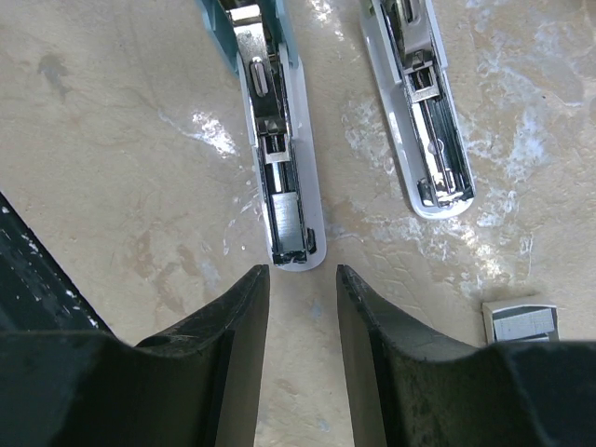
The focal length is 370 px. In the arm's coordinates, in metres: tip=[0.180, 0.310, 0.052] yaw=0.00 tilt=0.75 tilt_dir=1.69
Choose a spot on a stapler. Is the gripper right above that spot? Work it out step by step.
Stapler: pixel (400, 28)
Where the gripper would land: (307, 263)
Offset right in the picture ≈ 0.037 m
Offset up in the picture ≈ 0.093 m
Picture right, in the arm's axes = (cos(yaw), sin(yaw)) = (cos(0.00), sin(0.00)) = (1.000, 0.000)
Picture up, in the arm's axes = (-sin(yaw), cos(yaw)) = (0.000, 1.000)
Move = offset right × picture right + offset up × picture up = 0.037 × (1.000, 0.000) + 0.093 × (0.000, 1.000) = (0.037, 0.093) m
New position = tip + move = (0.180, 0.310) + (0.037, 0.093) = (0.217, 0.403) m
Length of the move = √(0.037² + 0.093²) = 0.100 m
Lined up (within 0.02 m)? 0.100 ≥ 0.02, so no
